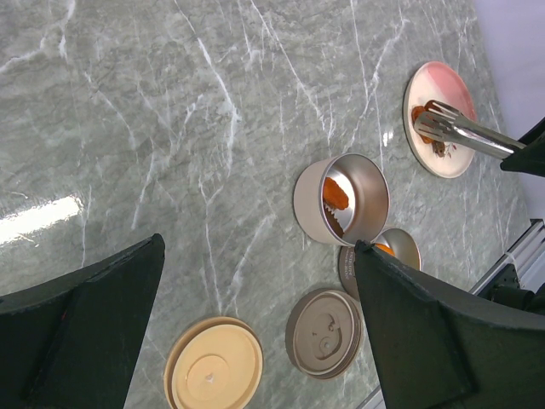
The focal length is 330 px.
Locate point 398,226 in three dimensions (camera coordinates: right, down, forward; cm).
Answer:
(20.7, 3.2, 53.9)

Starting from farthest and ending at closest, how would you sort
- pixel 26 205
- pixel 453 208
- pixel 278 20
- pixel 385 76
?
pixel 453 208 → pixel 385 76 → pixel 278 20 → pixel 26 205

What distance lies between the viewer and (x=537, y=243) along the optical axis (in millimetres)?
781

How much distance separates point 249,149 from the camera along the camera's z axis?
1.341 feet

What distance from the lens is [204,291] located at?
372 millimetres

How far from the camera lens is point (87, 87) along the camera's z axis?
0.322 m

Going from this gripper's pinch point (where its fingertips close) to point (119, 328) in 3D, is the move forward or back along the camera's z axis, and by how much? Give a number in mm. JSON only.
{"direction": "back", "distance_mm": 41}

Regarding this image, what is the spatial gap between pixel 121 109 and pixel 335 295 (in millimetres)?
345

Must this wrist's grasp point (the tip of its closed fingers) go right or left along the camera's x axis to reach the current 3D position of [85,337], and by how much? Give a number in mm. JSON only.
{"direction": "left", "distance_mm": 44}

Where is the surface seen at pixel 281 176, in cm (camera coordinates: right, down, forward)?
(1.3, -3.8, 43.0)

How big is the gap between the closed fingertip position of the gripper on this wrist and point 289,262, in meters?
0.287

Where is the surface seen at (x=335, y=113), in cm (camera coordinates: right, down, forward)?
(9.4, -13.4, 48.2)

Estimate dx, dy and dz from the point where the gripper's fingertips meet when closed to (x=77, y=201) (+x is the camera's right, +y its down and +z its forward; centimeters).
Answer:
(-17.7, -2.3, 16.4)

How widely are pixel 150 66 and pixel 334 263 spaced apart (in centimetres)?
33.6

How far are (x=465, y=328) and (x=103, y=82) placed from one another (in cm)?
36.7

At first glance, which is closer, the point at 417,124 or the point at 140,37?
the point at 140,37

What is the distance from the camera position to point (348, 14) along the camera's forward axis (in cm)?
50.6

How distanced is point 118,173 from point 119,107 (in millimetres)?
67

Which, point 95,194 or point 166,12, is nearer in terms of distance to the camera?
point 95,194

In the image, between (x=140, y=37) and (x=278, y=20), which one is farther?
(x=278, y=20)

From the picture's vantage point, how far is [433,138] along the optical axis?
0.558 m

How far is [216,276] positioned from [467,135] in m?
0.436

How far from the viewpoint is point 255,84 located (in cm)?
41.7

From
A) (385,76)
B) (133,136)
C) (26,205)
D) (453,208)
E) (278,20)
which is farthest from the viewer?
(453,208)

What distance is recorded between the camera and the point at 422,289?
8.9 centimetres

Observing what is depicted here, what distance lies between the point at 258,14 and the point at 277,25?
28 mm

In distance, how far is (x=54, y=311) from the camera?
0.250ft
